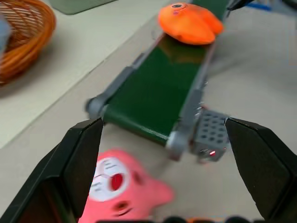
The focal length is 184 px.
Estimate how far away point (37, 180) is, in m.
0.057
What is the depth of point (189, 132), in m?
0.186
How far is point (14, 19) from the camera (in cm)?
37.4
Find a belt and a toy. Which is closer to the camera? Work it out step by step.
Belt: pixel (159, 90), depth ≈ 22.8 cm
Toy: pixel (188, 23), depth ≈ 28.6 cm
Compare the depths: 22.8 < 28.6
Closer to the camera: belt
